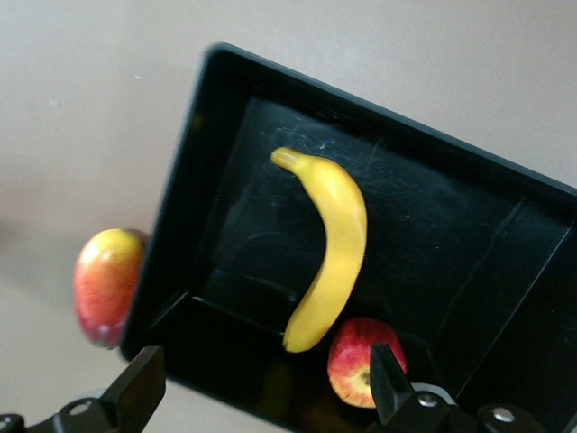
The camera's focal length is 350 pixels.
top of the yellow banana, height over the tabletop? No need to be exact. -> 39 mm
